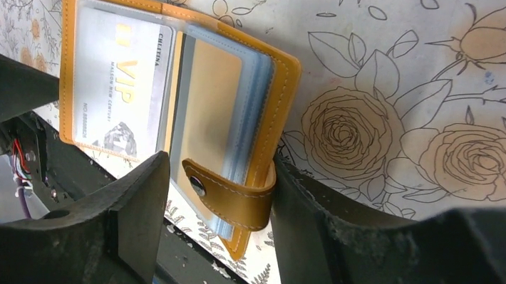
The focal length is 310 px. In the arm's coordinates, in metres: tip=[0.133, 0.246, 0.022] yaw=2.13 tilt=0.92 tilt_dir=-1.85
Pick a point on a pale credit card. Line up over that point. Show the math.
Pale credit card: at (121, 43)
Where the gripper would land: (216, 158)
Error right in the image ≈ -0.063 m
Error up in the image ≈ 0.054 m
Image right, in the arm's axes = (cos(yaw), sin(yaw)) = (cos(2.13), sin(2.13)) = (-0.531, 0.848)
Image up, in the arm's axes = (-sin(yaw), cos(yaw)) = (-0.848, -0.531)
Move = error right * image right + error up * image up = -0.063 * (-0.531, 0.848) + 0.054 * (-0.848, -0.531) = (-0.012, -0.082) m
Target = tip + move = (0.133, 0.246) + (-0.012, -0.082) = (0.121, 0.164) m
Length of the move = sqrt((-0.012)^2 + (-0.082)^2) = 0.083 m
Lined up to begin with (within 0.02 m)? 0.083 >= 0.02, so no
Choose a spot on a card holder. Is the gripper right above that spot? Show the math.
Card holder: at (231, 196)
Where the gripper would land: (216, 158)
Error right in the image ≈ 0.021 m
Error up in the image ≈ -0.008 m
Image right, in the arm's axes = (cos(yaw), sin(yaw)) = (cos(2.13), sin(2.13)) = (-0.531, 0.848)
Image up, in the arm's axes = (-sin(yaw), cos(yaw)) = (-0.848, -0.531)
Move = error right * image right + error up * image up = 0.021 * (-0.531, 0.848) + (-0.008) * (-0.848, -0.531) = (-0.004, 0.022) m
Target = tip + move = (0.133, 0.246) + (-0.004, 0.022) = (0.129, 0.268) m
Length of the move = sqrt((-0.004)^2 + 0.022^2) = 0.022 m
Lined up (within 0.02 m)? 0.022 >= 0.02, so no
